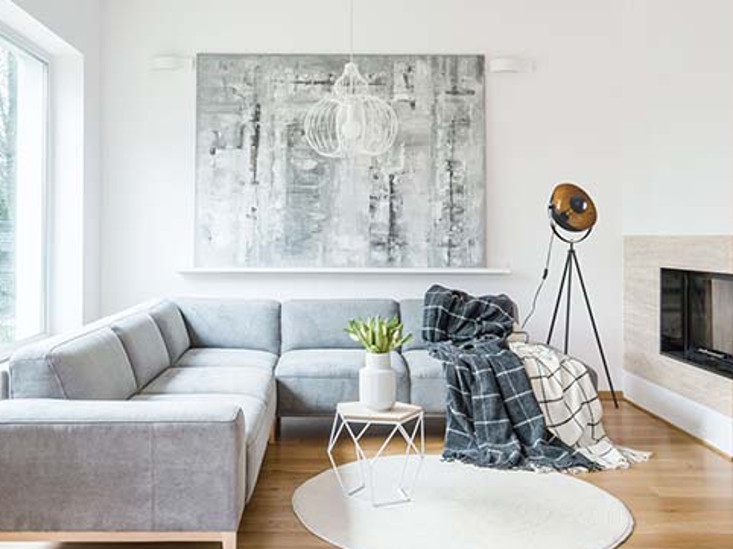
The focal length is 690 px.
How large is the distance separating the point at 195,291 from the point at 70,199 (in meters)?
1.06

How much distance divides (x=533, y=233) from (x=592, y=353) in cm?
98

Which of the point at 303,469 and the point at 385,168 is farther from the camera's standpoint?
the point at 385,168

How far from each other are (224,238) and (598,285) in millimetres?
2703

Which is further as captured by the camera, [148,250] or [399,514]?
[148,250]

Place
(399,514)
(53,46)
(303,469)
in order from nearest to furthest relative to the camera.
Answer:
(399,514)
(303,469)
(53,46)

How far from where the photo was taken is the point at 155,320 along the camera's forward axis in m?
3.94

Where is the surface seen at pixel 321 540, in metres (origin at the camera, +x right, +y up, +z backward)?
(-0.17, -1.00, -2.67)

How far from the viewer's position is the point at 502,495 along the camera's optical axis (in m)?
3.15

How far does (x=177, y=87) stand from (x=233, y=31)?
22.6 inches

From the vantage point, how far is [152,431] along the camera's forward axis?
2.26m

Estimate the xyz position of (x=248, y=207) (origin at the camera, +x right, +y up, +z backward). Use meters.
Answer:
(-0.84, 0.48, -4.88)

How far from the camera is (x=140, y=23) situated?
16.0 feet

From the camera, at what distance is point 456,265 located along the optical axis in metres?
4.94

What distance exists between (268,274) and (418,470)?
6.95 ft

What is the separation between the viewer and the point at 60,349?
260 centimetres

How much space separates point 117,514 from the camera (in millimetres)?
2260

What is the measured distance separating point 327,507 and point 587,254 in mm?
2950

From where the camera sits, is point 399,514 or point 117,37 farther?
point 117,37

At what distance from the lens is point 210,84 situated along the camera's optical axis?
486cm

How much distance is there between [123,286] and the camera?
4.94 metres

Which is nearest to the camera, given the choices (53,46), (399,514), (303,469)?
(399,514)

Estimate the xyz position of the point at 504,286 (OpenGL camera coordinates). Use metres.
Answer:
(0.98, -0.08, -5.03)
